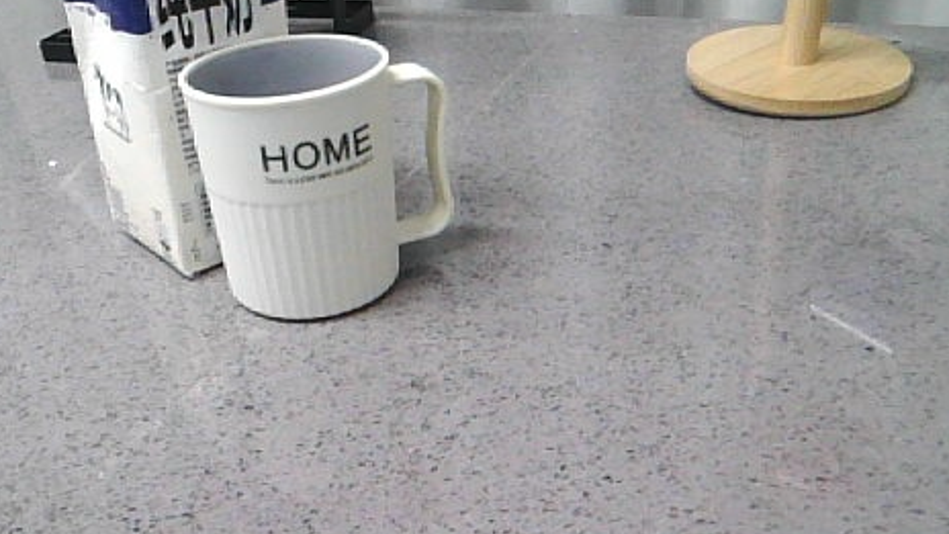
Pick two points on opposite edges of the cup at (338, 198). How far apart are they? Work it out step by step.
Actual size ≈ 11.6 cm
Edges: (298, 36), (366, 306)
Size in pixels = √((366 − 298)² + (306 − 36)²) = 278 px
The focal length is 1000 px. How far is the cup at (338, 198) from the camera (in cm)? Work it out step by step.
Depth = focal length × actual size ÷ size in pixels = 1000 × 11.6 ÷ 278 = 41.7 cm
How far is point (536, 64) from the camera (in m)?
0.670
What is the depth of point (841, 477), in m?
0.323
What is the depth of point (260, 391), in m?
0.387
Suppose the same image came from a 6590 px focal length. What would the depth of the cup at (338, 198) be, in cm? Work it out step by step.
Depth = focal length × actual size ÷ size in pixels = 6590 × 11.6 ÷ 278 = 275.0 cm
